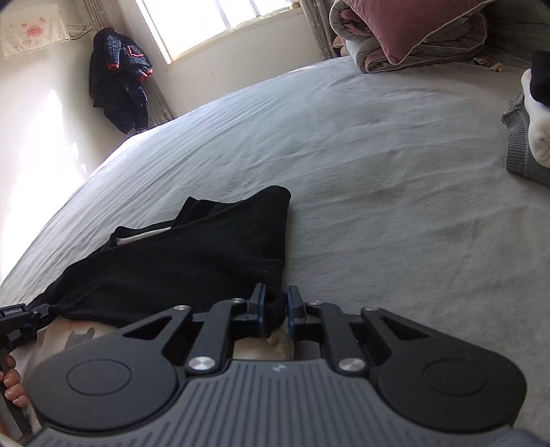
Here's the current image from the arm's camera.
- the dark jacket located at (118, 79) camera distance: 169.1 cm
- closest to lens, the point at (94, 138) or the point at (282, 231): The point at (282, 231)
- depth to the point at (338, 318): 8.4 cm
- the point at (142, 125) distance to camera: 201.2 cm
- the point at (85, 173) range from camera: 172.0 cm
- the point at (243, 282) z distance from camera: 16.9 cm
